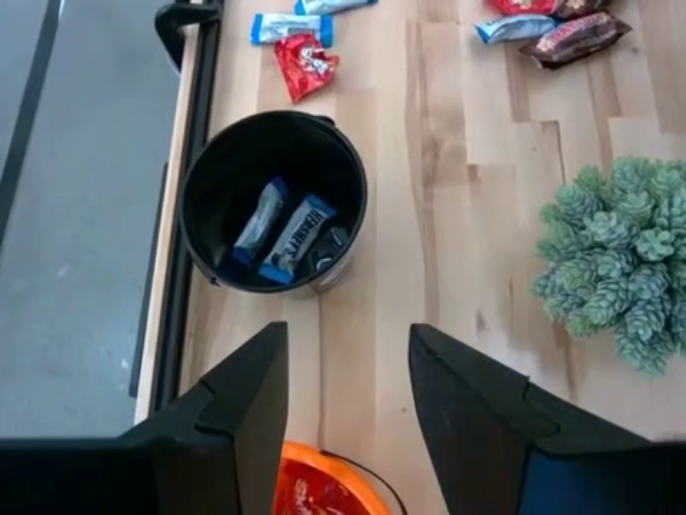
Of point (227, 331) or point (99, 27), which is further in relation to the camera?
point (99, 27)

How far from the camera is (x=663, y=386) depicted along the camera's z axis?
1.289 feet

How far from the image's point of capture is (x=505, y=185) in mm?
455

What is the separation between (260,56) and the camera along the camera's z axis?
526mm

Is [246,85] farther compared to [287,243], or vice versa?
[246,85]

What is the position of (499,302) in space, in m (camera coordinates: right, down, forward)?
(0.139, 0.040, 0.424)

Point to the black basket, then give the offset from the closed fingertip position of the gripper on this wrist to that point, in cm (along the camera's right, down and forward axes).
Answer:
[272,200], offset (-7.0, -7.4, 33.2)

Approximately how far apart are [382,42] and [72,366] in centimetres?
130.0

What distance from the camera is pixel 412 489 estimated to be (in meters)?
0.388

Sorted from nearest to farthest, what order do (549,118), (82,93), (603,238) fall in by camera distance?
1. (603,238)
2. (549,118)
3. (82,93)

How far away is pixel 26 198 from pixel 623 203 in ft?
5.749

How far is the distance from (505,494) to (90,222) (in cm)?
162.6

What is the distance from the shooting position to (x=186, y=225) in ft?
1.154

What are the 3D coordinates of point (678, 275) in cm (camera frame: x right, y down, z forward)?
(20.5, 1.1, 29.9)

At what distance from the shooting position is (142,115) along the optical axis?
154.4cm

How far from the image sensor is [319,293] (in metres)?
0.441

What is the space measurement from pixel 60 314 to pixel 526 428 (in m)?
1.595

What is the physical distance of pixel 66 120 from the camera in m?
1.579
